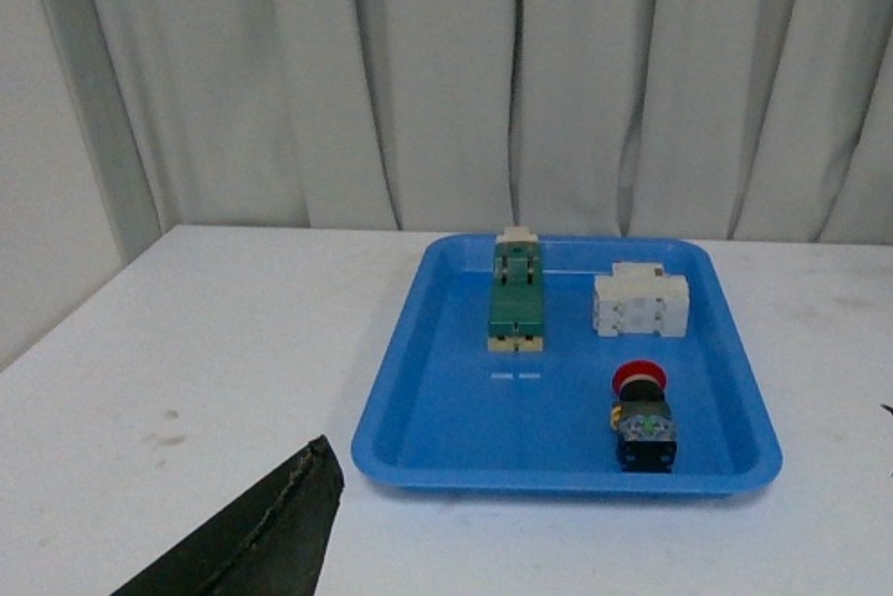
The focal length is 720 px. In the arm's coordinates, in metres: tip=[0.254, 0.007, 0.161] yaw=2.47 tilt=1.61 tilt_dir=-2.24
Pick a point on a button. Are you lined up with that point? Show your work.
Button: pixel (645, 416)
Going straight down, the gripper lands: below the image
Offset right in the image ~ 0.055 m
Offset up in the image ~ 0.289 m
Image right, in the arm's axes = (cos(yaw), sin(yaw)) = (cos(2.47), sin(2.47)) = (-0.783, 0.622)
Image up, in the arm's axes = (-sin(yaw), cos(yaw)) = (-0.622, -0.783)
Move = offset right * image right + offset up * image up = 0.055 * (-0.783, 0.622) + 0.289 * (-0.622, -0.783) = (-0.223, -0.192) m
Goal = tip + move = (0.254, 0.007) + (-0.223, -0.192) = (0.031, -0.185) m
Distance to move = sqrt((-0.223)**2 + (-0.192)**2) = 0.294 m
Lined up (within 0.02 m)? 0.294 >= 0.02, so no
